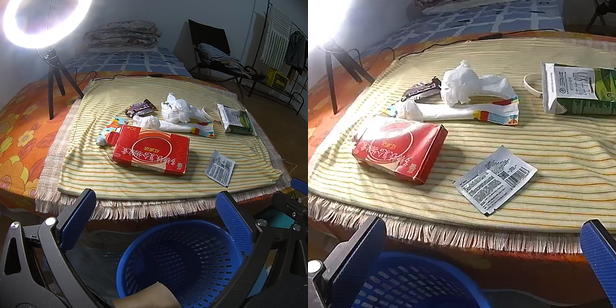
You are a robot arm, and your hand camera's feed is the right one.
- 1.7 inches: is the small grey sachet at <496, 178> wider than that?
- yes
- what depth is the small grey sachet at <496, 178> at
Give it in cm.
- approx. 26.4 centimetres
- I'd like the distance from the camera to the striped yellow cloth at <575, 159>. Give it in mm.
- approx. 259 millimetres
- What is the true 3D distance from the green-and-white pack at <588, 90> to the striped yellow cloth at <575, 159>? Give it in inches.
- approx. 4.6 inches
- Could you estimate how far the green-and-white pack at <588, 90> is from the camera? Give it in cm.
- approx. 30.8 centimetres
